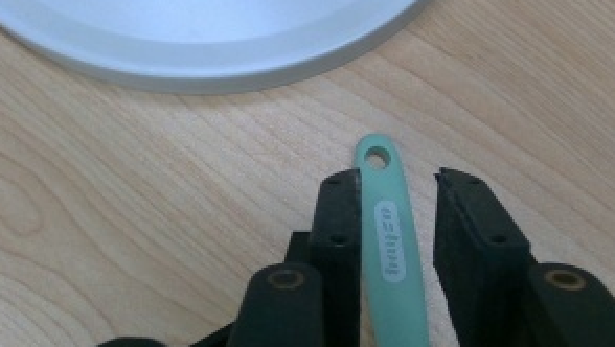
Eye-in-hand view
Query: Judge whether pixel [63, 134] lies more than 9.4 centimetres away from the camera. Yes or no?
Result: yes
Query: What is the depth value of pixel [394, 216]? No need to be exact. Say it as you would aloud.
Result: fourteen centimetres
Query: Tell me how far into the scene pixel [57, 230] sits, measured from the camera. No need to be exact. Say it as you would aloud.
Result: fifteen centimetres
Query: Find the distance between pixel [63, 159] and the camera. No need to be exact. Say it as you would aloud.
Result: fifteen centimetres
